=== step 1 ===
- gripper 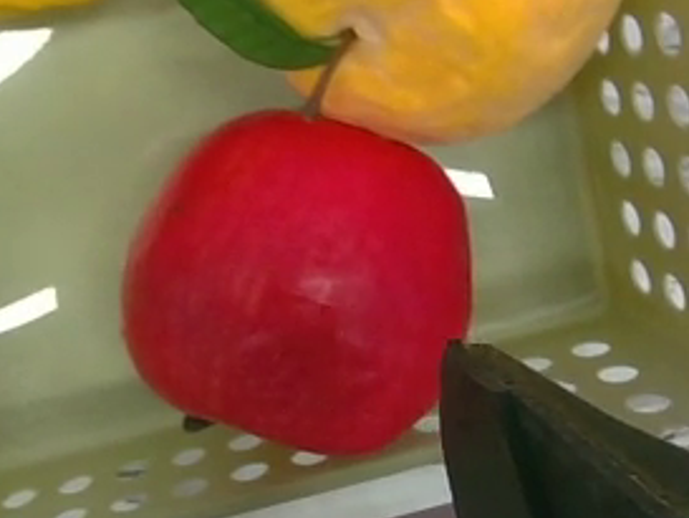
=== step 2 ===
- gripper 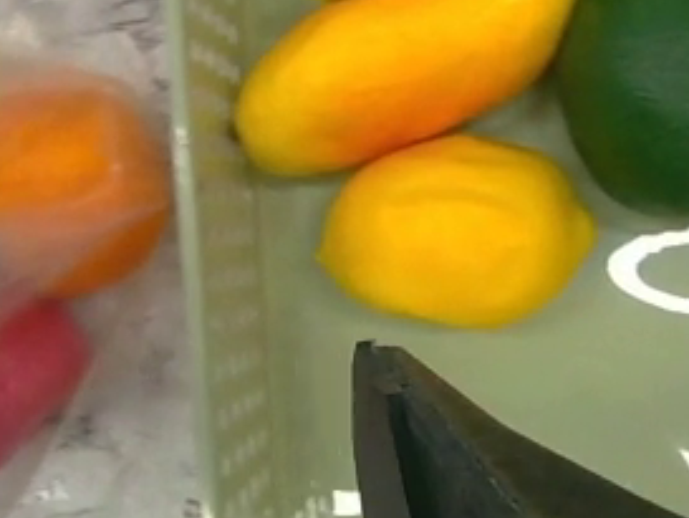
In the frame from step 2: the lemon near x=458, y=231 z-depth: 31 cm
